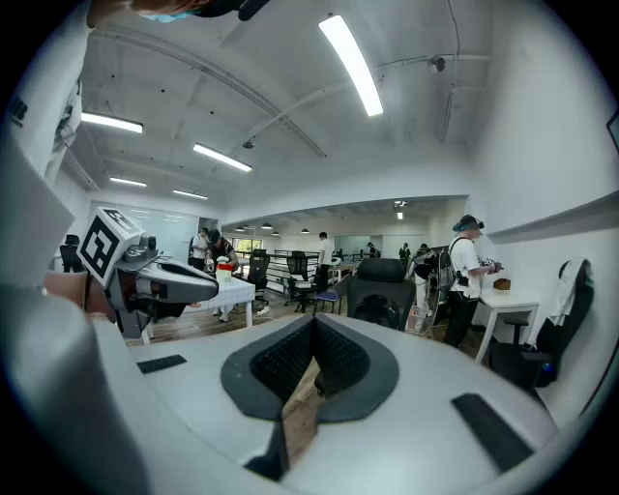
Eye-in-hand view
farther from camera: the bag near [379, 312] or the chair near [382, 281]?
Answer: chair
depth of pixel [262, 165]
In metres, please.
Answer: 3.965
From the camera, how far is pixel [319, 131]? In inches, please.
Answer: 99.9
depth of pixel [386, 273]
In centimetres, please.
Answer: 103.6
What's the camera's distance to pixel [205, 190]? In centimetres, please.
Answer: 527.5
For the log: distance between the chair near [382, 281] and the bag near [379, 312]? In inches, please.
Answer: 12.6
